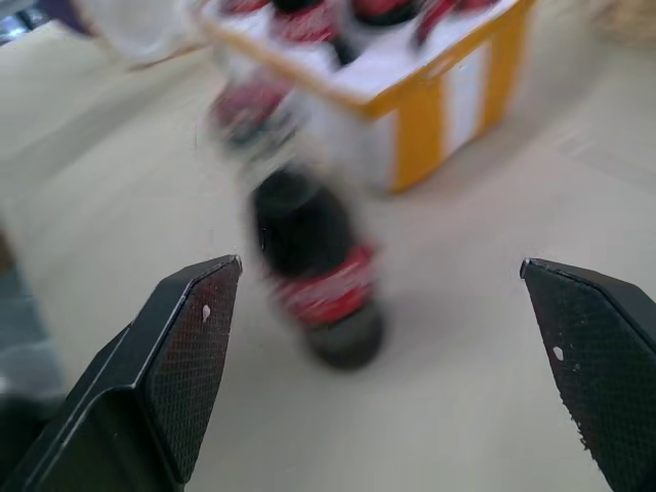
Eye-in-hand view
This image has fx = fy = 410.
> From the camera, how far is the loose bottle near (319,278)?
around 17.0 centimeters
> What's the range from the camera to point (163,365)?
around 6.2 centimeters
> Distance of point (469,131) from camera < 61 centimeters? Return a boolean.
true
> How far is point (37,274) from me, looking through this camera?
around 36.4 centimeters
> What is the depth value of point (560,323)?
around 8.5 centimeters
